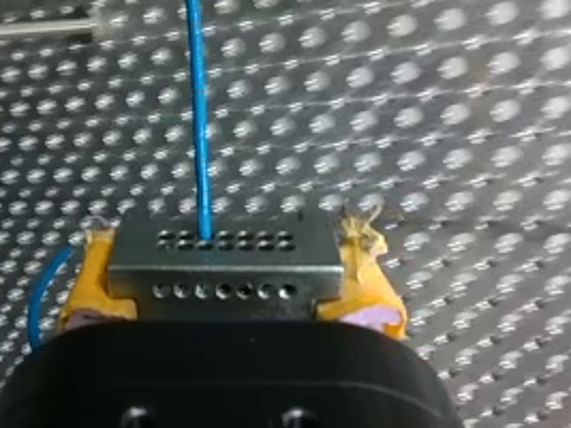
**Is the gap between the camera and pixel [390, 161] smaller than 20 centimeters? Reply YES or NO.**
NO.

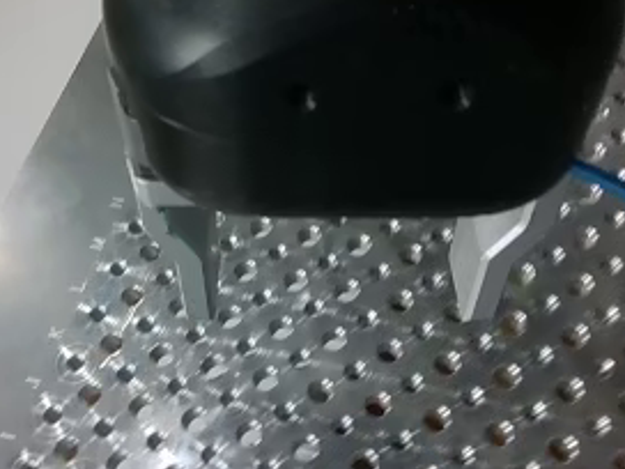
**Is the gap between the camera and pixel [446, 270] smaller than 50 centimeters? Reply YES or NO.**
YES.

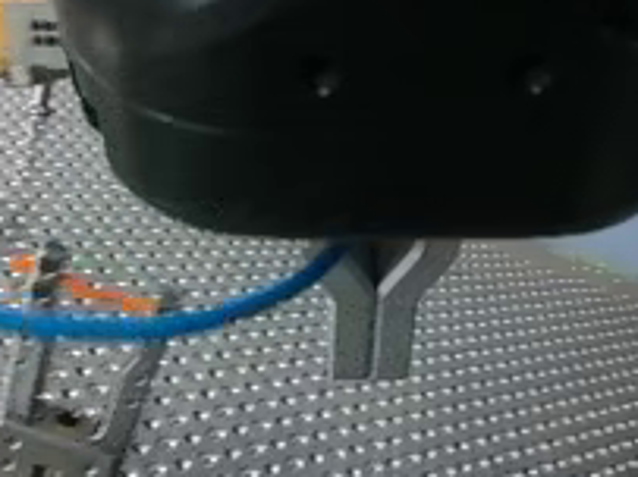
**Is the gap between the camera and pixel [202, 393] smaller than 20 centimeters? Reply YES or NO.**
NO.

